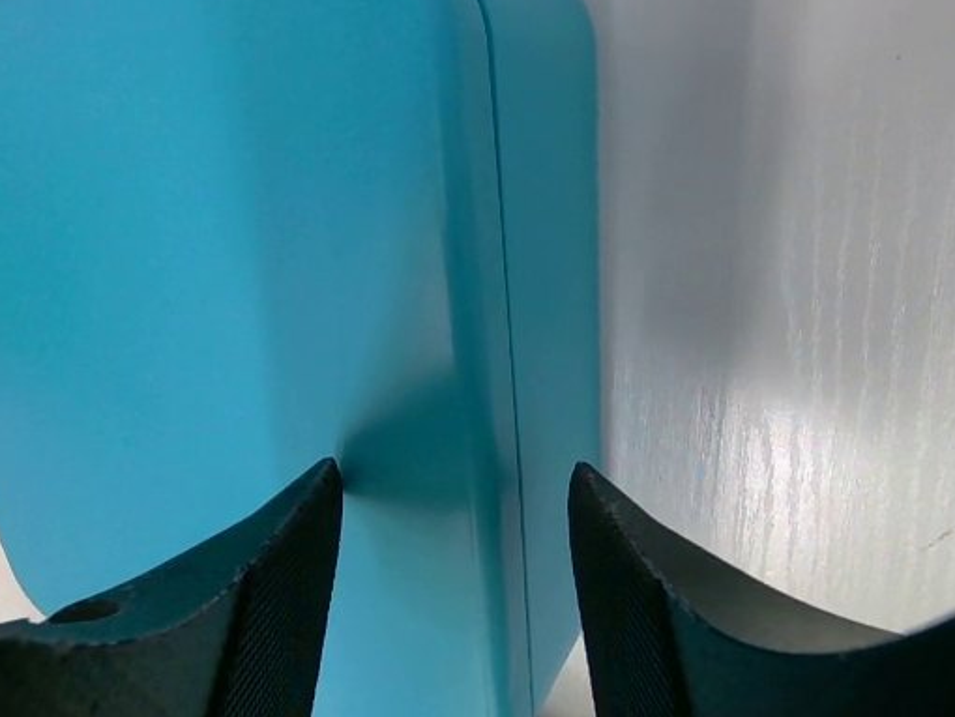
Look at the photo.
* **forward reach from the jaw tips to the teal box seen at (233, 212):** 3.0 cm
